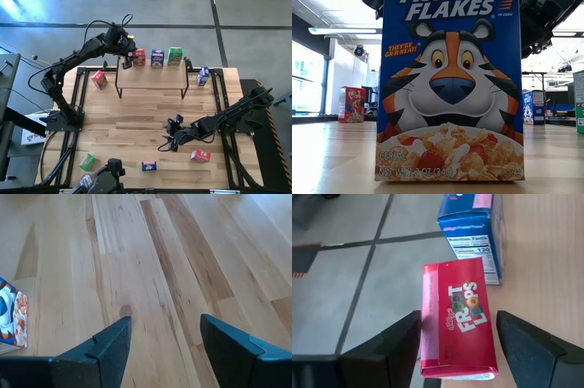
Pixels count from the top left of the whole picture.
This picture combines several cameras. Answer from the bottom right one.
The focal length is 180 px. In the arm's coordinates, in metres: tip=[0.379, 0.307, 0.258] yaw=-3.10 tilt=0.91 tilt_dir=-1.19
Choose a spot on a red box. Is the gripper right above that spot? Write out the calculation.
Red box: at (458, 319)
Where the gripper would land: (462, 319)
Gap right in the image ≈ 0.001 m
Gap up in the image ≈ -0.003 m
Image right, in the arm's axes = (cos(yaw), sin(yaw)) = (cos(-3.10), sin(-3.10)) = (-0.999, -0.042)
Image up, in the arm's axes = (-sin(yaw), cos(yaw)) = (0.042, -0.999)
Move = gap right × image right + gap up × image up = 0.001 × (-0.999, -0.042) + (-0.003) × (0.042, -0.999) = (-0.001, 0.003) m
Goal = tip + move = (0.379, 0.307) + (-0.001, 0.003) = (0.378, 0.310) m
Length of the move = √((-0.001)² + 0.003²) = 0.003 m
Lined up (within 0.02 m)? 0.003 < 0.02, so yes
